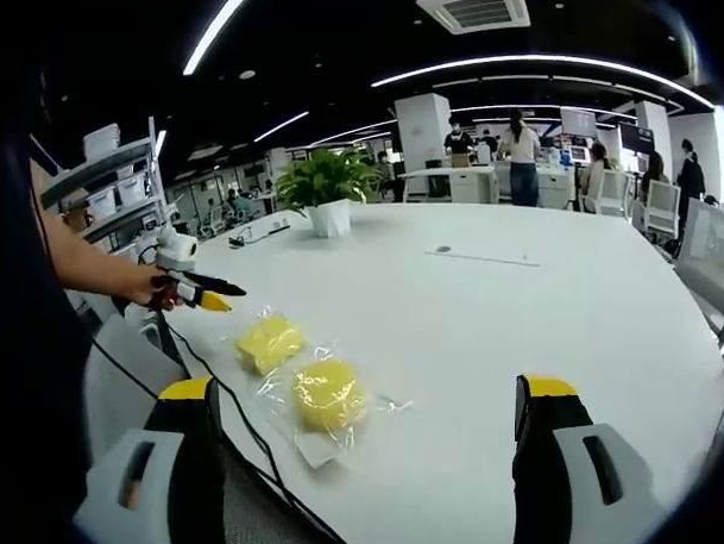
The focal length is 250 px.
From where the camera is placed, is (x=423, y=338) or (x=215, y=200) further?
(x=215, y=200)

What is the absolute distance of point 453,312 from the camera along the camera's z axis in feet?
1.243

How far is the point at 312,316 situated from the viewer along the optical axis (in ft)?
1.478

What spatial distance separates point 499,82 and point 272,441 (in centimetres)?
621.6

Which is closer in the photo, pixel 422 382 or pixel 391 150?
pixel 422 382

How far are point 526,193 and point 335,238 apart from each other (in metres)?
2.363

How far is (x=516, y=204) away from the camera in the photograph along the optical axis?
7.580 ft

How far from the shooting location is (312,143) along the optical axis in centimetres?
566.2

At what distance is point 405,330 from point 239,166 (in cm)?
673.8

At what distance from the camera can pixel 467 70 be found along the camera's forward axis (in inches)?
126.26

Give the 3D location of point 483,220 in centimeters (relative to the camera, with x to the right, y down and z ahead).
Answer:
(42.2, -17.8, 78.8)

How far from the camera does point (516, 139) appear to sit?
199.5cm

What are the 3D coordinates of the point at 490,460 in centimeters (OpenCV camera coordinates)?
(11.6, 17.3, 15.8)

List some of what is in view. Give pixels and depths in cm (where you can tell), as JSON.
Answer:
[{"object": "squarish yellow silicone block", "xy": [269, 342], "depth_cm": 33.6}, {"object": "rounder yellow silicone block", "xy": [328, 392], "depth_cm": 23.4}, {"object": "black cable", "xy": [234, 401]}, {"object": "white pot", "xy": [332, 219], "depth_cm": 87.2}, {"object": "big white counter", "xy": [556, 311], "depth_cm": 31.0}]

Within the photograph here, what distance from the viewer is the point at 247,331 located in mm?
366

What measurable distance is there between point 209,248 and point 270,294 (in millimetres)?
1006

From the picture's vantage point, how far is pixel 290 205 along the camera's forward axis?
88.4 centimetres

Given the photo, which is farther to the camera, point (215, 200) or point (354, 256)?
point (215, 200)
